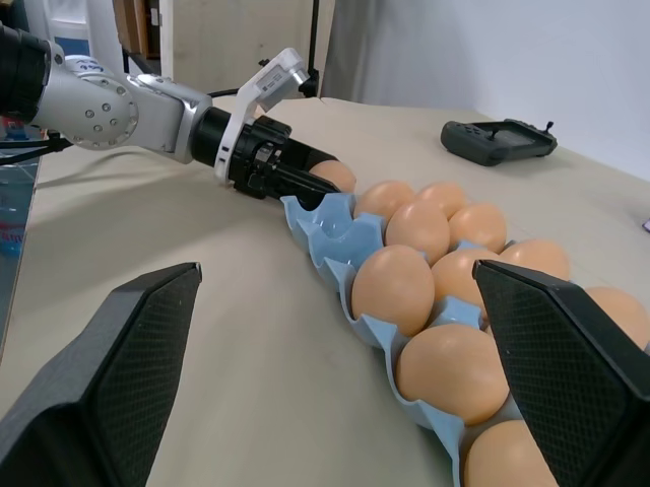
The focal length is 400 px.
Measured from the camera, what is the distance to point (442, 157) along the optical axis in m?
0.551

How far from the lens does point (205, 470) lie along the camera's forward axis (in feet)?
0.485

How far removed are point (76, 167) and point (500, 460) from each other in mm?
371

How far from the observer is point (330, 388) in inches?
7.50

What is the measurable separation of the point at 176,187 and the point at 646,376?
34.0 centimetres

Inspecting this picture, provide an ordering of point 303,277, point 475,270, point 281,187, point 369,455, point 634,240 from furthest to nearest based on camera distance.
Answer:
1. point 634,240
2. point 281,187
3. point 303,277
4. point 369,455
5. point 475,270

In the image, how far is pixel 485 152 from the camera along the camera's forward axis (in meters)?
0.542

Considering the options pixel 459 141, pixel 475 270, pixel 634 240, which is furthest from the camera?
pixel 459 141

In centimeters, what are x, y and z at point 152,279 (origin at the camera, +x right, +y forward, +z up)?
(-3.4, 8.1, -0.8)

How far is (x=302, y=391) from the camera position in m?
0.186

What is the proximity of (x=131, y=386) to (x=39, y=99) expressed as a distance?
27.4 centimetres

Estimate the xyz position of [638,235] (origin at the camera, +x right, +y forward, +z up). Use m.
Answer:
(0.333, 0.413, 0.005)

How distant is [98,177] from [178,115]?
9.0cm

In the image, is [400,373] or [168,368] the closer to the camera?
[168,368]

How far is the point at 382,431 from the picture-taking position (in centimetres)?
17.4

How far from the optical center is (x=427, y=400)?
16.3 cm

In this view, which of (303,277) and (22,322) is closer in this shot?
(22,322)

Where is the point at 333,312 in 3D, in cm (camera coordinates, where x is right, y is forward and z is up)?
(0.9, 23.7, -4.2)

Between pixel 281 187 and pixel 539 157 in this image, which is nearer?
pixel 281 187

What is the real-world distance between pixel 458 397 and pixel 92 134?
0.289 meters

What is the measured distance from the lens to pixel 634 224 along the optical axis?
438 millimetres

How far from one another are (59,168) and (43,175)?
1.6 centimetres

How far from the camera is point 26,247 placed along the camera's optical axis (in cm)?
24.6
